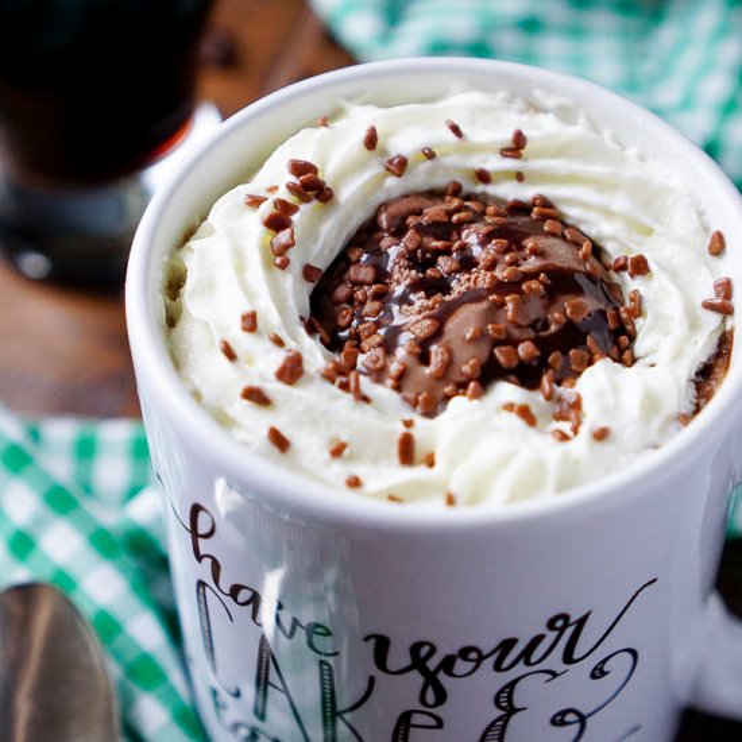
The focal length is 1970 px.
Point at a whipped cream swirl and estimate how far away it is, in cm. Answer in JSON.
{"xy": [479, 432], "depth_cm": 25.2}
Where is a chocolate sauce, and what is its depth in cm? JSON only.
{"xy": [470, 300], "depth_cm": 26.8}
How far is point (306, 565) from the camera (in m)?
0.251
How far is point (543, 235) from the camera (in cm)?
27.9
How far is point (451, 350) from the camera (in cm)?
26.3
